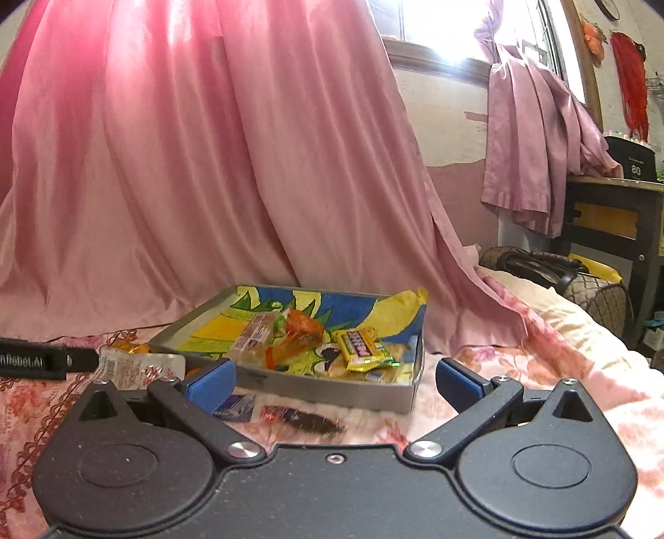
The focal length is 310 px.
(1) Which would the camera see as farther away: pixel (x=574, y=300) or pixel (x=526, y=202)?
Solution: pixel (x=526, y=202)
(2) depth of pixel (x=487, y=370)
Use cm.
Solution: 32.6
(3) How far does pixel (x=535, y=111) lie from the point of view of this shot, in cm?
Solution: 55.6
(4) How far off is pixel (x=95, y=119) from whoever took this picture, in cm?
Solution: 46.3
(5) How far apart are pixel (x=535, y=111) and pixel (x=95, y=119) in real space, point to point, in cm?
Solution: 103.9
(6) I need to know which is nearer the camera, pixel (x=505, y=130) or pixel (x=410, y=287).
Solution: pixel (x=410, y=287)
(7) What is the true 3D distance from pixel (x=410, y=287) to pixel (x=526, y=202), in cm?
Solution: 38.0
